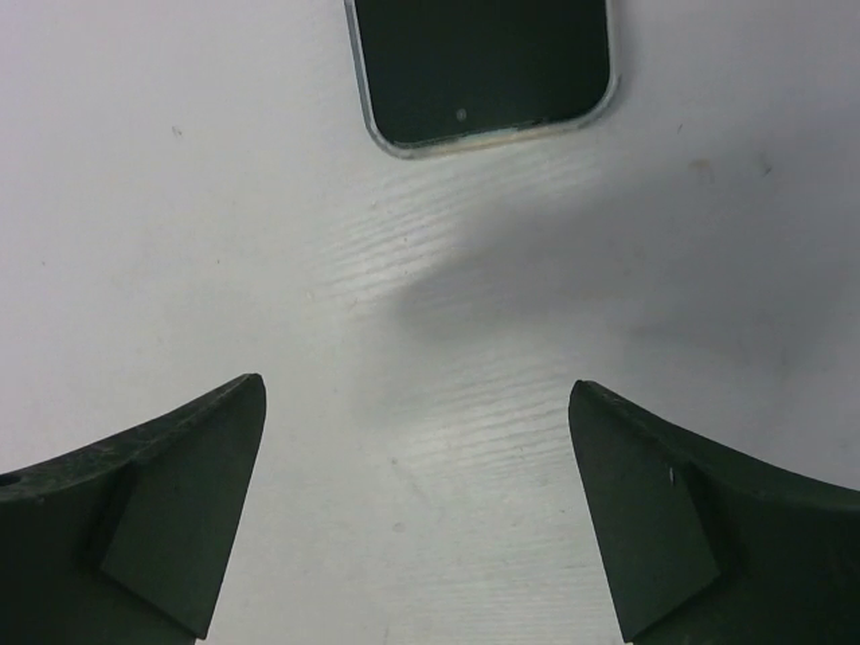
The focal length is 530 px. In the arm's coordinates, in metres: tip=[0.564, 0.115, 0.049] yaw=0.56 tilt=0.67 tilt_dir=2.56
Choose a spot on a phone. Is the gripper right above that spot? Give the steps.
Phone: pixel (454, 73)
Spot straight below the gripper: (454, 345)
Error right in the picture: about 0.001 m
Error up in the picture: about 0.087 m
Picture right, in the arm's axes = (cos(yaw), sin(yaw)) = (cos(0.56), sin(0.56)) = (0.847, 0.531)
Picture up, in the arm's axes = (-sin(yaw), cos(yaw)) = (-0.531, 0.847)
Move = error right * picture right + error up * picture up = 0.001 * (0.847, 0.531) + 0.087 * (-0.531, 0.847) = (-0.045, 0.074) m
New position = tip + move = (0.564, 0.115) + (-0.045, 0.074) = (0.519, 0.189) m
Distance to move = sqrt((-0.045)^2 + 0.074^2) = 0.087 m
Lined up (within 0.02 m)? 0.087 >= 0.02, so no
